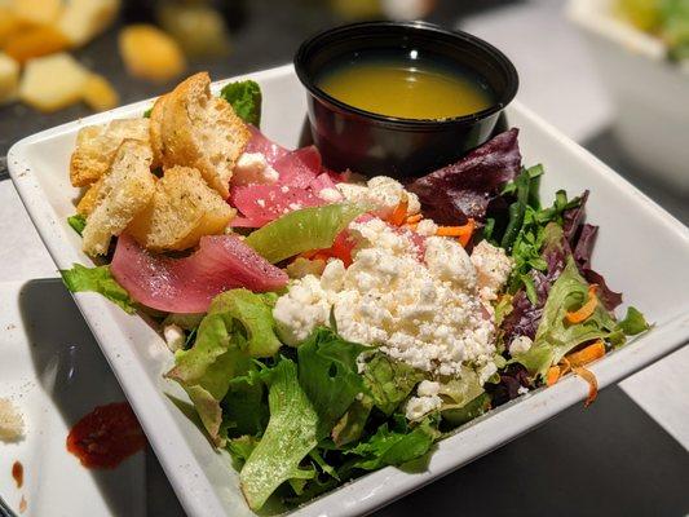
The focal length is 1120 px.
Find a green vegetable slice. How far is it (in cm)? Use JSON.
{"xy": [303, 230], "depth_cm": 34.2}
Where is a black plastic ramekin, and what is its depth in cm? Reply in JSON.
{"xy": [398, 133], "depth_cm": 38.1}
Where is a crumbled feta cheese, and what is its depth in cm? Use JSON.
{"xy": [397, 301], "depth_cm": 32.4}
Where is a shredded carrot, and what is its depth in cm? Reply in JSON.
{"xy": [590, 381], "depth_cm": 31.9}
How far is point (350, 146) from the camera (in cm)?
39.4
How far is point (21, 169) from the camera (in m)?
0.368
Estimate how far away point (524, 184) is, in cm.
39.4
